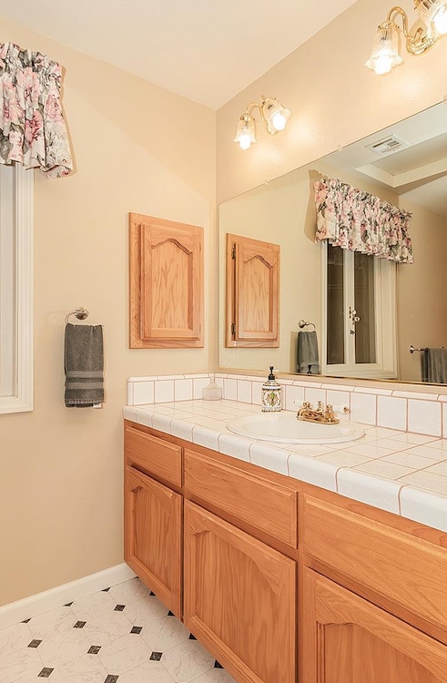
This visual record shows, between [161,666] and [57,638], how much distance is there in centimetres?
46

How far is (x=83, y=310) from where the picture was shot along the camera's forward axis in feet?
6.70

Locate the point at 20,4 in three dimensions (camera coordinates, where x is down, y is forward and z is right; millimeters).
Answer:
(-1327, 1770, -797)

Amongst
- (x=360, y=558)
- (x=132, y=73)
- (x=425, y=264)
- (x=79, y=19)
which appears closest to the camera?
(x=360, y=558)

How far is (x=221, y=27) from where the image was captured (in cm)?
188

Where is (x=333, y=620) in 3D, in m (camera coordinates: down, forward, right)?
(0.67, 1.05, 0.26)

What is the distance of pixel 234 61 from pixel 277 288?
3.57 ft

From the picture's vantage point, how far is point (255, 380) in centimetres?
221

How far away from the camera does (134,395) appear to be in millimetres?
2199

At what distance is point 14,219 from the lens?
6.24 feet

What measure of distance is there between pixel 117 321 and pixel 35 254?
18.5 inches

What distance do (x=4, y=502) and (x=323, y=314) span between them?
1.54 m

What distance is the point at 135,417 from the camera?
207 centimetres

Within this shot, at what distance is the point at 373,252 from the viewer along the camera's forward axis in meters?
1.67

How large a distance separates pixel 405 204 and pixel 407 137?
9.1 inches

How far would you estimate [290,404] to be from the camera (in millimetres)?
1984

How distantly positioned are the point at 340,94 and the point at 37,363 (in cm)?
168

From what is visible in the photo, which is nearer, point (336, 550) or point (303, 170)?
point (336, 550)

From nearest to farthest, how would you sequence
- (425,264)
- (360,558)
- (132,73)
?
1. (360,558)
2. (425,264)
3. (132,73)

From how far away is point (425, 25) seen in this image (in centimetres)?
142

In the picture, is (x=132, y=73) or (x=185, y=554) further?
(x=132, y=73)

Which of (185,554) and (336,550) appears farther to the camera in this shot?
(185,554)

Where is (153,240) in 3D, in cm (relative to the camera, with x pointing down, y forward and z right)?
(-51, 225, -35)
